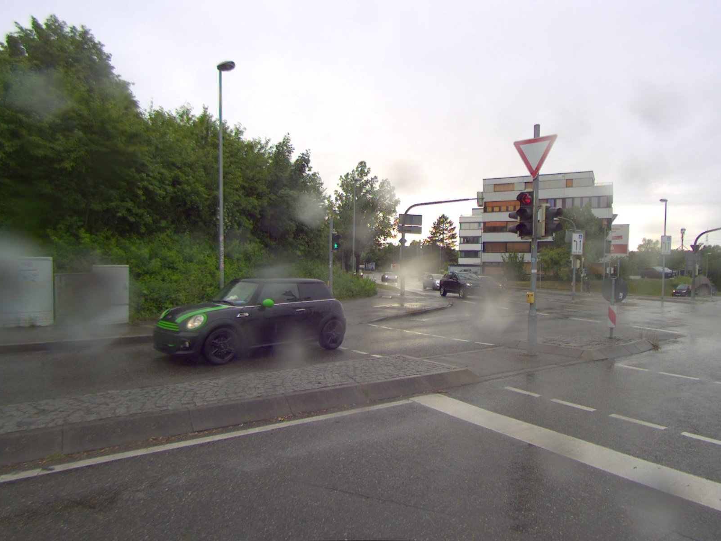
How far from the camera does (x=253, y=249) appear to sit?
776 inches

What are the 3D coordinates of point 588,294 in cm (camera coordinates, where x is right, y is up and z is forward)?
(538, -54, 1037)

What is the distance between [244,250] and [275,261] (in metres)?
1.76

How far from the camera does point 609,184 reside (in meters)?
64.0

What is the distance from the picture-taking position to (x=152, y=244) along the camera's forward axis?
14.9 metres

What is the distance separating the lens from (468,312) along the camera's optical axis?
1745 centimetres

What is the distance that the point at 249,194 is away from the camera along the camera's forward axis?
19543mm

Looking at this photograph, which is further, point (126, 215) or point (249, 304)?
point (126, 215)

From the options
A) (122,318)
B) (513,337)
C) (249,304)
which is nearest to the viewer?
(249,304)

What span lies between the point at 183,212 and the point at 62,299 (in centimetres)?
910

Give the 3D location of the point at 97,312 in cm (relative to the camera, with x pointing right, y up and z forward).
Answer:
(-659, -101, 1120)

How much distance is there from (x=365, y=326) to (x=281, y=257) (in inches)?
401

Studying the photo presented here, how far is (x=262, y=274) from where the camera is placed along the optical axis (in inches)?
745

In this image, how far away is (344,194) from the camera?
5967 cm

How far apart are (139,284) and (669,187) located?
3982 centimetres

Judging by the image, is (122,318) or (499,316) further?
(499,316)

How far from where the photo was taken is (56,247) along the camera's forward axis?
510 inches

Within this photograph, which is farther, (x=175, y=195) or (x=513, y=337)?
(x=175, y=195)

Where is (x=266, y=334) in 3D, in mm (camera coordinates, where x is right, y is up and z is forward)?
(-1679, -1103, 8004)

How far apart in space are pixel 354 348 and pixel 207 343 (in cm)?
280

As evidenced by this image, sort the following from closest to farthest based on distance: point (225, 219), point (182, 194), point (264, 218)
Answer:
point (182, 194), point (225, 219), point (264, 218)

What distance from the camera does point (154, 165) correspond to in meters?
15.4

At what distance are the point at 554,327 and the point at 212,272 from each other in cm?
1127
